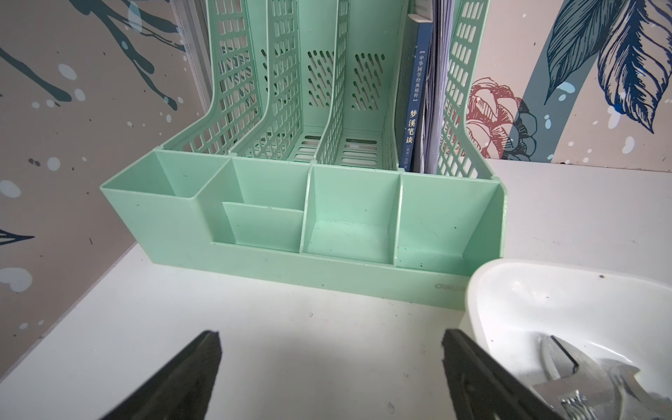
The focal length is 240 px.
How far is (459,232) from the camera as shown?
235mm

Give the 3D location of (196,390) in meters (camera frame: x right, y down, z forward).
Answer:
(-0.047, 0.060, 0.081)

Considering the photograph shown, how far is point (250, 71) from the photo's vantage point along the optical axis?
0.404 m

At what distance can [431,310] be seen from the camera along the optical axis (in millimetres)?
210

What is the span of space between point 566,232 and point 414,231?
0.201 meters

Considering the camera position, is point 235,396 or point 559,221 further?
point 559,221

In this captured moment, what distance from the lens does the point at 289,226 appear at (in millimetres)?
224

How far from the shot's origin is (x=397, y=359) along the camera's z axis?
18.1cm

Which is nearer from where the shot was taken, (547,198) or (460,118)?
(460,118)

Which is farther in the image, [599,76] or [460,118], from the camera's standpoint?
[599,76]

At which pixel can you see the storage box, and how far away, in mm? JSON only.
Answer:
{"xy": [545, 291], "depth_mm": 180}

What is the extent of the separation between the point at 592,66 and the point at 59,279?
0.771 metres

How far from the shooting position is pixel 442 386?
168 mm

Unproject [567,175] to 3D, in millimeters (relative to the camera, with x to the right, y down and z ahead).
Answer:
(379, -44, 377)

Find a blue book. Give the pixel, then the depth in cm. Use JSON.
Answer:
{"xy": [412, 109], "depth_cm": 18.8}

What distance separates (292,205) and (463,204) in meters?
0.165

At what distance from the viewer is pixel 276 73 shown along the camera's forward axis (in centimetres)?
33.0

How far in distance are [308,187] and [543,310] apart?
8.50 inches

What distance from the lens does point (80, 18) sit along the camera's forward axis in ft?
0.820
